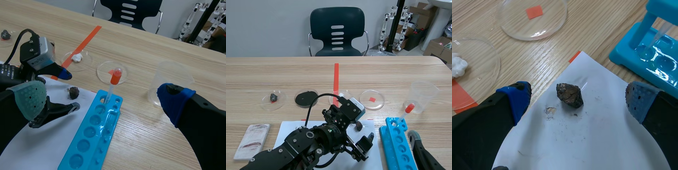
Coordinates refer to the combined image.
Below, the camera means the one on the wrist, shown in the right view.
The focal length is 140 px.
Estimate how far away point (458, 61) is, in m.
0.146
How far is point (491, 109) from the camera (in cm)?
7.4
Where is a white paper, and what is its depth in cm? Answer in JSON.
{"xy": [600, 145], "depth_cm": 12.2}
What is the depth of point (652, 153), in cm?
11.8
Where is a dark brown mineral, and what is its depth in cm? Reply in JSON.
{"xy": [569, 95], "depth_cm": 11.9}
